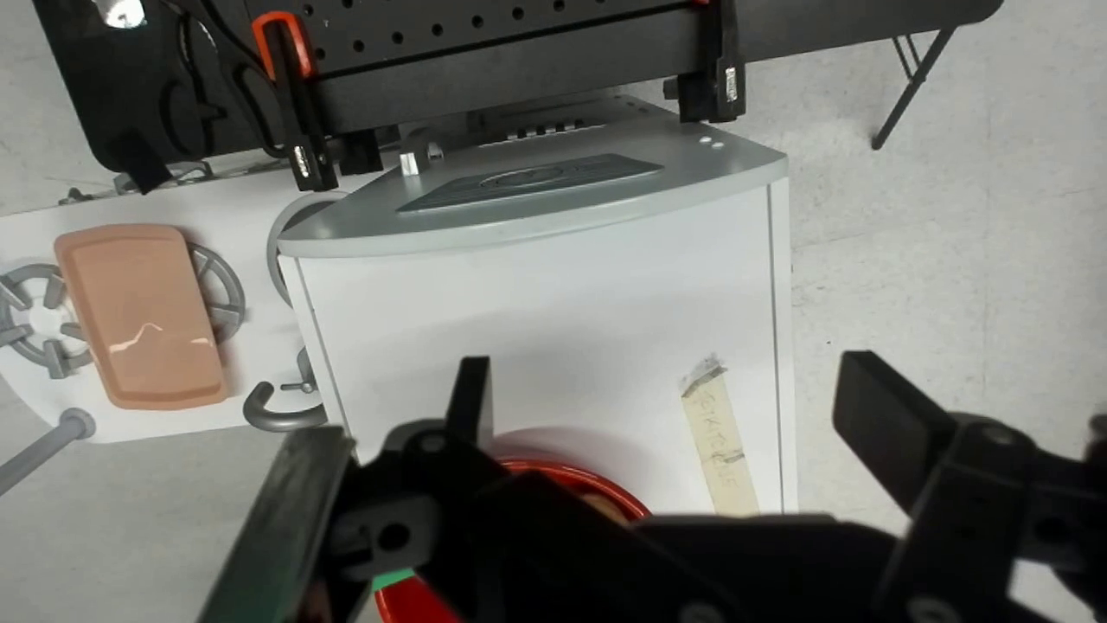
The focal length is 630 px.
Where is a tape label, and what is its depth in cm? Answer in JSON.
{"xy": [719, 441], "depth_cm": 34.8}
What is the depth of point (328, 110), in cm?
41.9
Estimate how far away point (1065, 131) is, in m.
1.05
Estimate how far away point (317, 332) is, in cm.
33.8
